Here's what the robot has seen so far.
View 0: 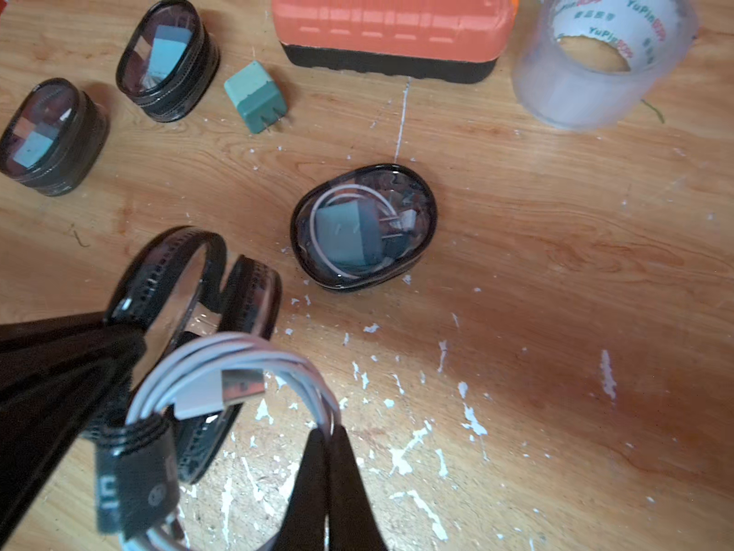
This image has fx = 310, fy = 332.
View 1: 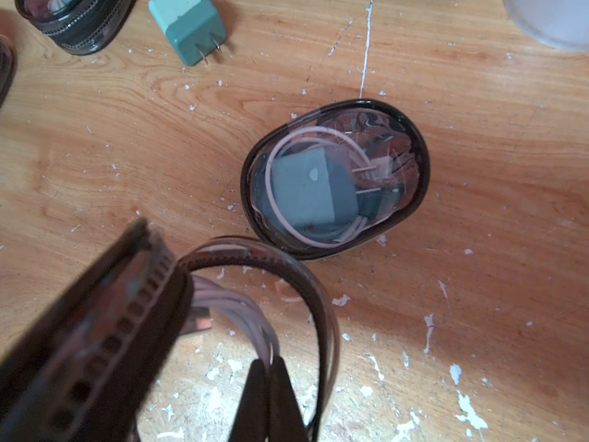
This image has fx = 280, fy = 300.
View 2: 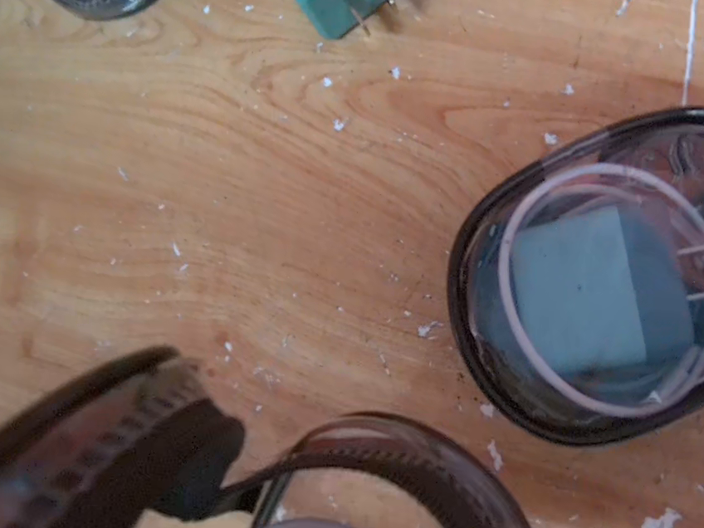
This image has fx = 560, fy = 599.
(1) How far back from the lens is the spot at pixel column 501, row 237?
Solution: That's 0.150 metres.
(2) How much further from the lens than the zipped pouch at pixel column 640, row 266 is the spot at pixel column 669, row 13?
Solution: By about 0.046 metres.
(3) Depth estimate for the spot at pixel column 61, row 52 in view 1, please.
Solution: Looks like 0.222 metres.
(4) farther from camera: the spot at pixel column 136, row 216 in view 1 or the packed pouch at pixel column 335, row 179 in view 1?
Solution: The spot at pixel column 136, row 216 in view 1 is more distant.
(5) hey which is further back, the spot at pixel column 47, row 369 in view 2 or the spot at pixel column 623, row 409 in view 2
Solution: The farther one is the spot at pixel column 47, row 369 in view 2.
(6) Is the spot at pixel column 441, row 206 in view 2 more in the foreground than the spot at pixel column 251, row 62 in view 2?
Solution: yes
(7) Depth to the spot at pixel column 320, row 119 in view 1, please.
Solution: I'd say 0.161 metres.
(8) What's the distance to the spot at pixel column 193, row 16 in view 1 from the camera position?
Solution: Maybe 0.187 metres.
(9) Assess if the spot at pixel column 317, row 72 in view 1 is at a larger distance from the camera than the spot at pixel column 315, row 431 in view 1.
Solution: yes
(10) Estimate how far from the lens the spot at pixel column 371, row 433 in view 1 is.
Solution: The spot at pixel column 371, row 433 in view 1 sits about 0.169 metres away.
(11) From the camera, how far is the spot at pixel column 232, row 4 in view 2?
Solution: Close to 0.253 metres.
